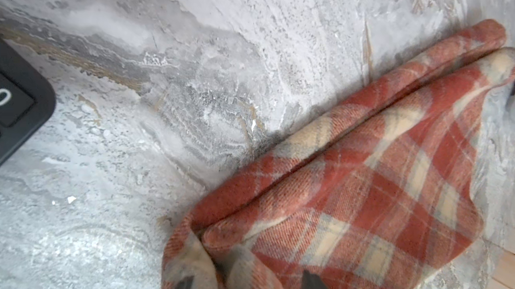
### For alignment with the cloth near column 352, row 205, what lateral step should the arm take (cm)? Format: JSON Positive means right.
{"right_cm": 9.0}

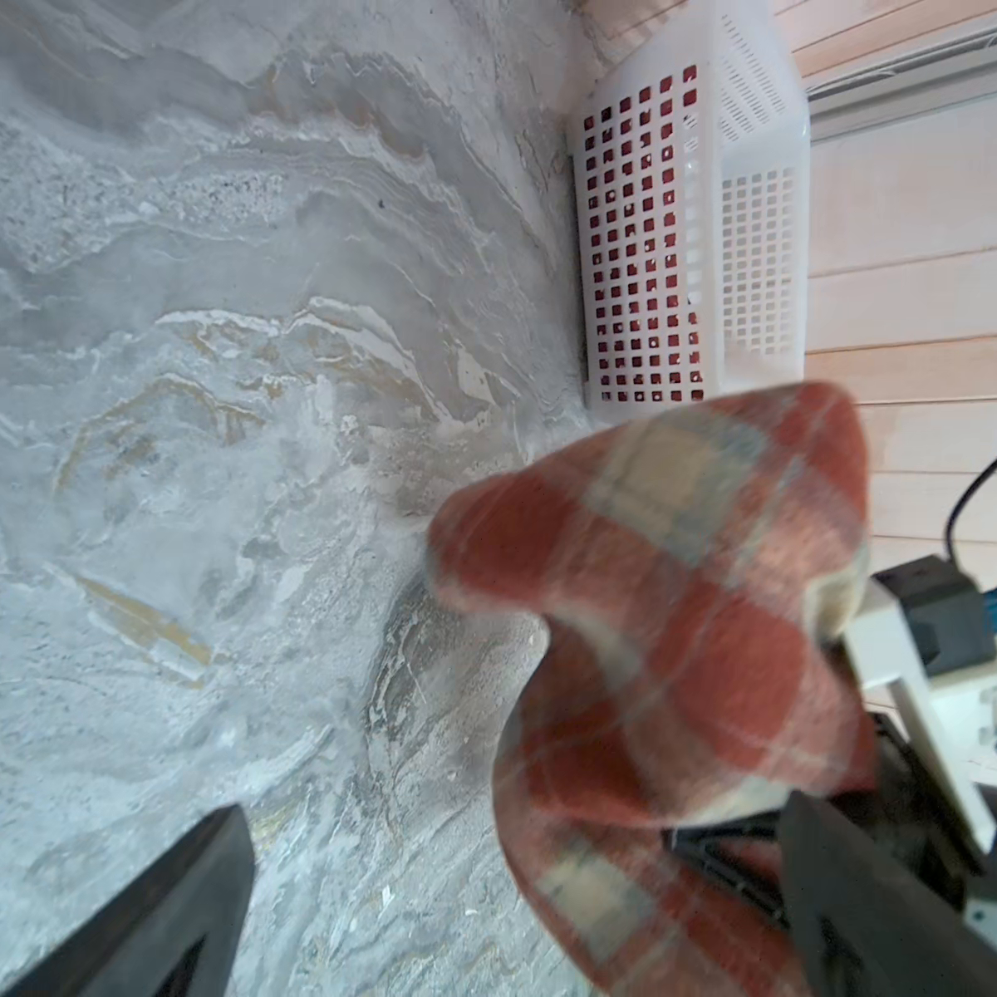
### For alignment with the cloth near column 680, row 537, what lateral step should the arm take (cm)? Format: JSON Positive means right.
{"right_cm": 5.5}

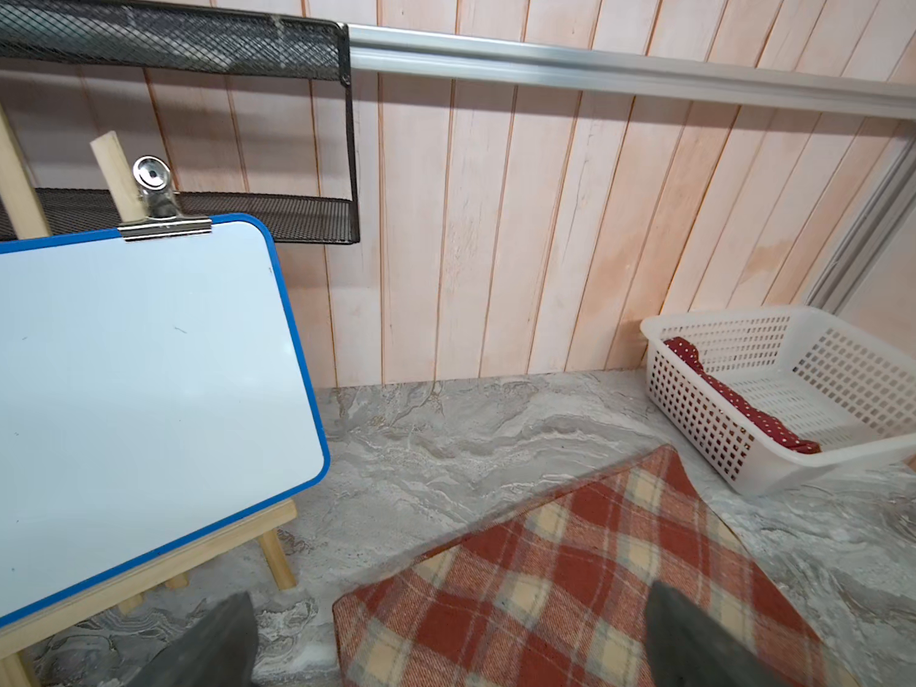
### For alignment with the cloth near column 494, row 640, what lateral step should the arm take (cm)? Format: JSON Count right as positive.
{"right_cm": 3.7}

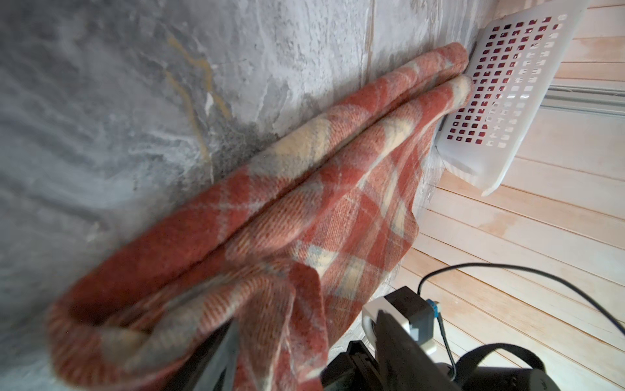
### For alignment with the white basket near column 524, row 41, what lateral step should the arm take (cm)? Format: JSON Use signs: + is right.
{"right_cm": 29.4}

